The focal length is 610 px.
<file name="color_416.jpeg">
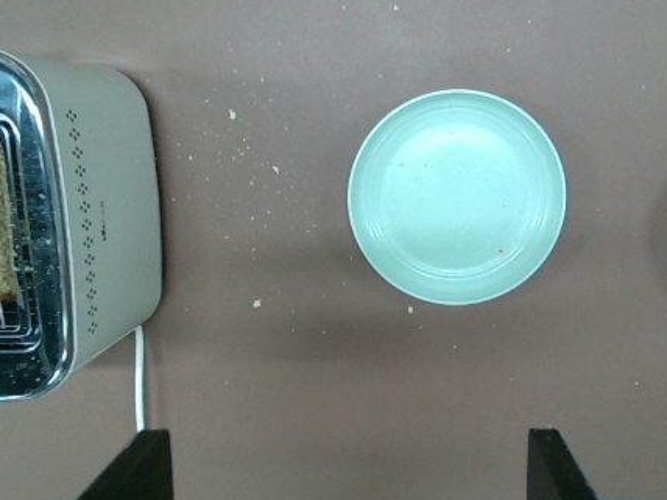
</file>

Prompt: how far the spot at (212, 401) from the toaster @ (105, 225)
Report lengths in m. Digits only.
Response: 0.237

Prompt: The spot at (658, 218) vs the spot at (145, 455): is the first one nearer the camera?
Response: no

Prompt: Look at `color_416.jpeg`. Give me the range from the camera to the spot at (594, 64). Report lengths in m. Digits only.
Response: 0.522

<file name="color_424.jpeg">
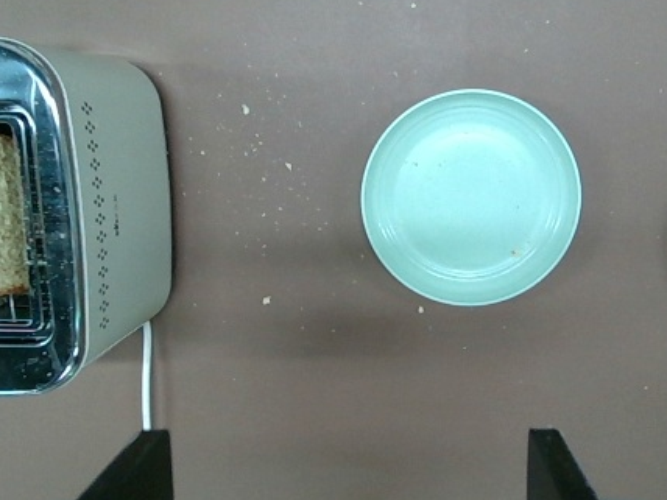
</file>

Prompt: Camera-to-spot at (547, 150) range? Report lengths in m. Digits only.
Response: 0.522

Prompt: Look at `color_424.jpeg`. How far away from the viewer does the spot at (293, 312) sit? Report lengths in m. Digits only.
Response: 0.603

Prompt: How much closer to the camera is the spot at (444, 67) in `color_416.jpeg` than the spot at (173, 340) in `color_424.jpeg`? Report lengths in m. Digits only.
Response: 0.085

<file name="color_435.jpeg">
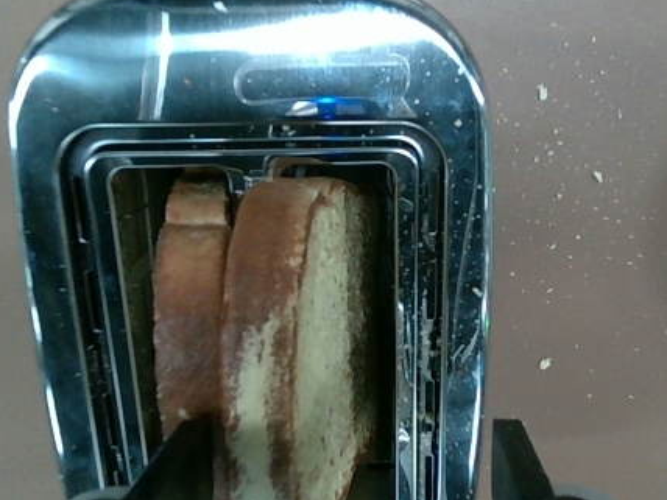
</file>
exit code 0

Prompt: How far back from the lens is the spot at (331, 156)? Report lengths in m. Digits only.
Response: 0.185

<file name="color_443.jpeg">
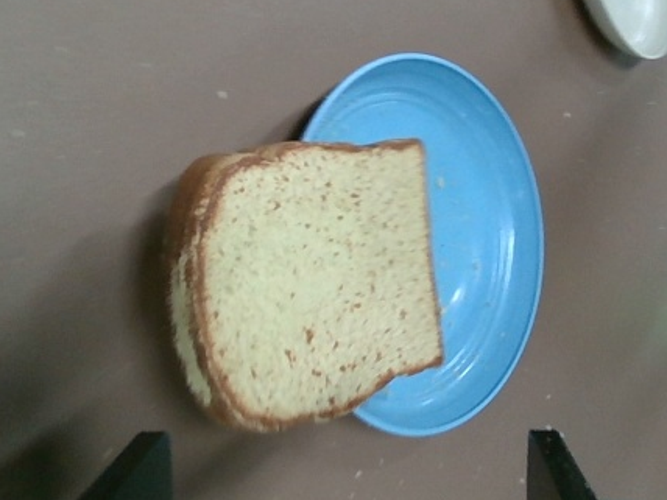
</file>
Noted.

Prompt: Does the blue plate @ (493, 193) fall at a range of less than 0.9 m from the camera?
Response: yes

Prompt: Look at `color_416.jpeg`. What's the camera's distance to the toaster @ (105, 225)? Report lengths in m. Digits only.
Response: 0.484

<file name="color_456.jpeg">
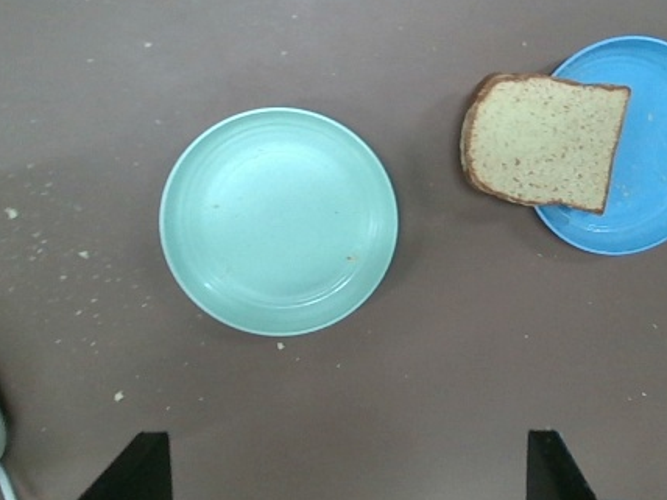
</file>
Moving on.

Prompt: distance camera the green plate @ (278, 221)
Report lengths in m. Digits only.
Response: 0.535

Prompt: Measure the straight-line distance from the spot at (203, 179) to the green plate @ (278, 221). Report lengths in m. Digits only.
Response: 0.072

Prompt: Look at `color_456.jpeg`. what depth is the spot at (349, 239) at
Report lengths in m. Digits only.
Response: 0.541

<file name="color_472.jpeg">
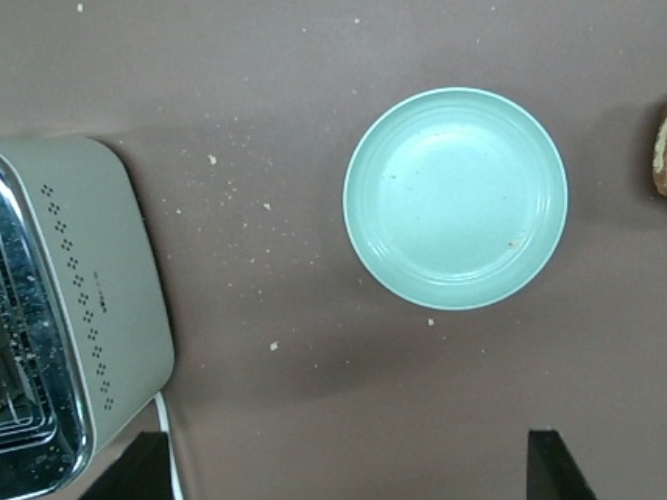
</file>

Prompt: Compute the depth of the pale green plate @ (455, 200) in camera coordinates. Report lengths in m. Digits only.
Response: 0.542

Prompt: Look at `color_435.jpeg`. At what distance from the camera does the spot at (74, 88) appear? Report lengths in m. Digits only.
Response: 0.179

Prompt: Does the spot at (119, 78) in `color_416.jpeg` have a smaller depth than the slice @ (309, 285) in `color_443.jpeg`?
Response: no

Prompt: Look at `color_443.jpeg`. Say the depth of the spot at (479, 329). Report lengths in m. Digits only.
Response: 0.366

